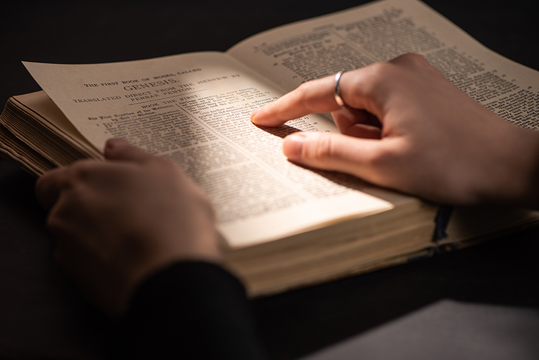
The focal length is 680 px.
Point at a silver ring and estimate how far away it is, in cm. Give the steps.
Position in the image: (339, 91)
Edge pixels: (337, 72), (341, 108)
Apparent size = √((341 − 337)² + (108 − 72)²) = 36 px
True size ≈ 1.9 cm
Distance from the camera = focal length × true size ÷ apparent size = 680 × 1.9 ÷ 36 = 35.9 cm
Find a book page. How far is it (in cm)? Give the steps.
Position in the image: (210, 139)
Edge pixels: (24, 64), (381, 211)
Apparent size = √((381 − 24)² + (211 − 64)²) = 386 px
True size ≈ 20.5 cm
Distance from the camera = focal length × true size ÷ apparent size = 680 × 20.5 ÷ 386 = 36.1 cm
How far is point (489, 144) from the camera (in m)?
0.33
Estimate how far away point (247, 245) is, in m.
0.29
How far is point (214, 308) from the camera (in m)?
0.27
